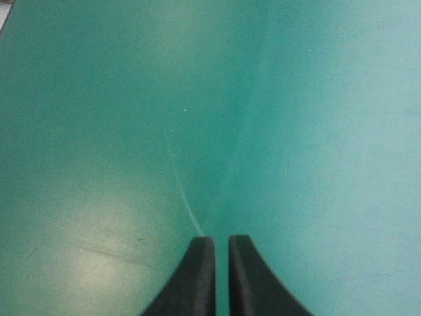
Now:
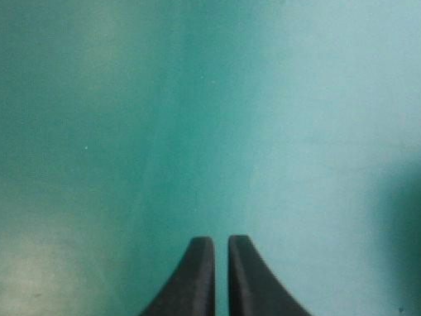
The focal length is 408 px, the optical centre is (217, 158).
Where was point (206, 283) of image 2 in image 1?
on the gripper
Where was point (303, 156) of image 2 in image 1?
[403, 127]
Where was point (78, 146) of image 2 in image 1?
[178, 107]
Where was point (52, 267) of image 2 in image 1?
[151, 216]
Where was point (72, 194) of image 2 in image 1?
[171, 151]
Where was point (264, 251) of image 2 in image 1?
[355, 219]
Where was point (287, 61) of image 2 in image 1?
[390, 30]
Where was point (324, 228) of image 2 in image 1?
out of view
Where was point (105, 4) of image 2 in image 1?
out of view
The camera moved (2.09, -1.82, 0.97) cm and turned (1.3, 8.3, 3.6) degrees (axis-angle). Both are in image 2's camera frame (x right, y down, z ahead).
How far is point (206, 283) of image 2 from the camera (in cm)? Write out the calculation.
In image 1: it moves with the camera, so can't triangulate
Estimated depth ~ 9.1 cm
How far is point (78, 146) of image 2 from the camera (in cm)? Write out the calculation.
In image 1: (178, 107)
Lens distortion: small
Without the rotation = (178, 107) rotated by (-1.3, -8.3, -3.6) degrees = (114, 120)
Disparity in x = 114 - 78 = 36 px
Pixels from centre = 114 - 217 = -103 px
Depth = (focal length * move right - pixels from centre * move ahead) / disparity = (408 * 2.09 - (-103) * 0.97) / 36 = (852.72 - (-99.91)) / 36 = 952.63 / 36 = 26.5 cm
